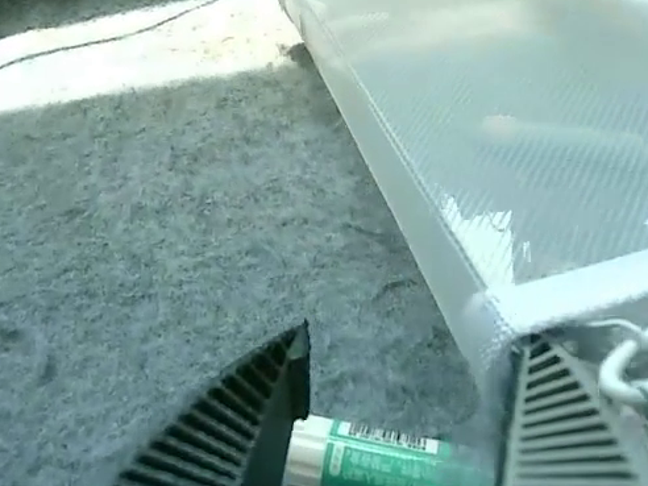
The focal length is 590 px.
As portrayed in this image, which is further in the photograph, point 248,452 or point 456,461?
point 456,461

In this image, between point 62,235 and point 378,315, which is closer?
point 378,315

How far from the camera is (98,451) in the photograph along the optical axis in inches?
7.37

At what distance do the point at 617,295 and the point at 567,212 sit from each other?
0.311 ft

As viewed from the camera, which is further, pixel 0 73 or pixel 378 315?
pixel 0 73

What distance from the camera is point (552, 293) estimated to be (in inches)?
4.69

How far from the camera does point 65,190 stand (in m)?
0.251

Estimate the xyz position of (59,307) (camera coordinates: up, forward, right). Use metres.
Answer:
(-0.024, 0.219, -0.097)

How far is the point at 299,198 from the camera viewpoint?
233 mm

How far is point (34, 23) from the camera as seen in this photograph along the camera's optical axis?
1.050ft

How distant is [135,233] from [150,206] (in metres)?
0.014

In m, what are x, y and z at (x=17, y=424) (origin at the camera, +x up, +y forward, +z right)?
(-0.060, 0.196, -0.100)

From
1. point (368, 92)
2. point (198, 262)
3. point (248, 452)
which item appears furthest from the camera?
point (368, 92)

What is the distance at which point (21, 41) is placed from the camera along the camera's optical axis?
1.026 feet

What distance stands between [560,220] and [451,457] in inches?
3.64

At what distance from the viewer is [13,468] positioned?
187 millimetres

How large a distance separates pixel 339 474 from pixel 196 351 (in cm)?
6.9

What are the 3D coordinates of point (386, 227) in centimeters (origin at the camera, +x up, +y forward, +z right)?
(0.6, 22.0, 2.3)

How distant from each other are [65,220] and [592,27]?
0.234 metres

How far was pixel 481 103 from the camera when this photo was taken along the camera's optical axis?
0.782 ft

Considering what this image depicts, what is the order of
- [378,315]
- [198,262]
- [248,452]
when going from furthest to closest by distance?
[198,262], [378,315], [248,452]

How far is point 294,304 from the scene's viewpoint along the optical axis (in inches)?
8.16
